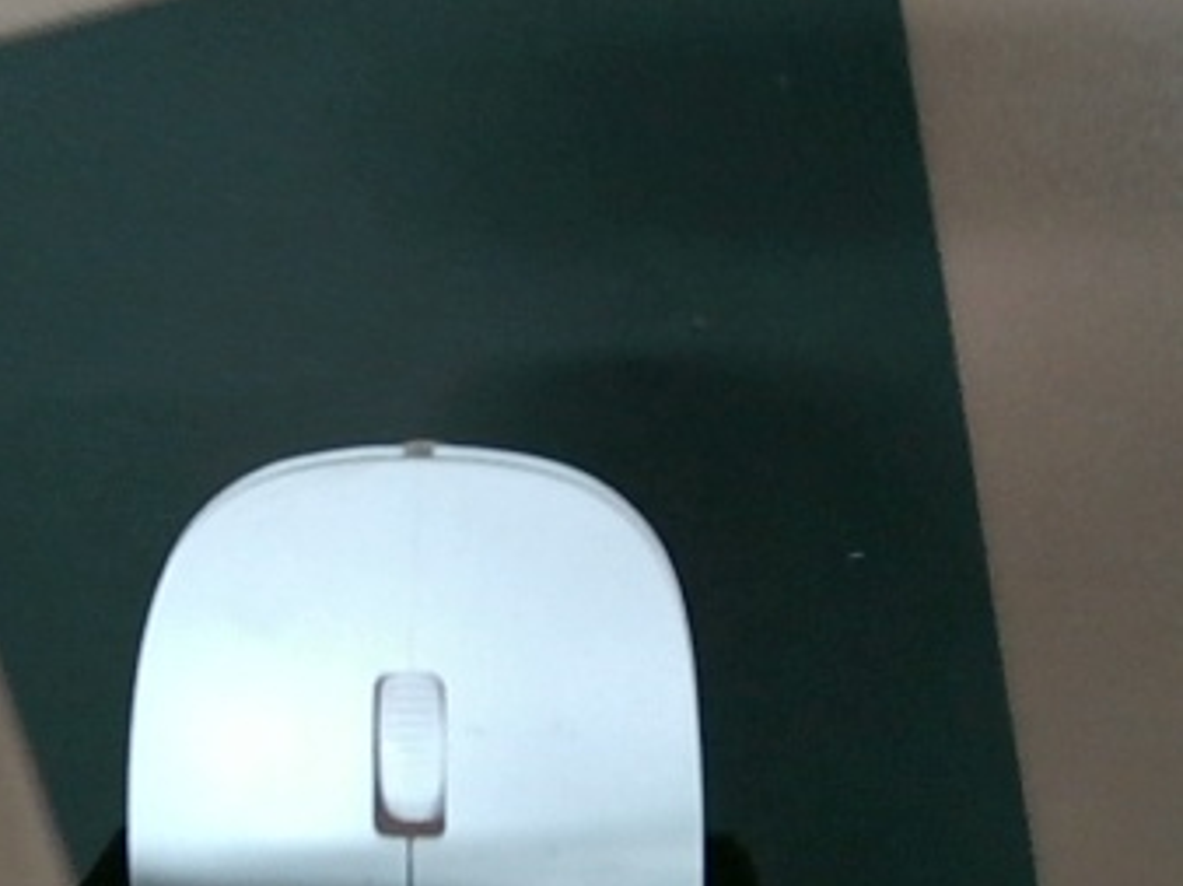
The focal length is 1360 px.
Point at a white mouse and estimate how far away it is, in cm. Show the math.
Location: (418, 758)
Opposite edges: (131, 850), (701, 850)
Size in pixels = 701 - 131 = 570 px
Actual size ≈ 5.5 cm
Depth = focal length · actual size / size in pixels = 1360 · 5.5 / 570 = 13.1 cm
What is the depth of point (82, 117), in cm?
20.3
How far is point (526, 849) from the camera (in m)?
0.129
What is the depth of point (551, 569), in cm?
12.9
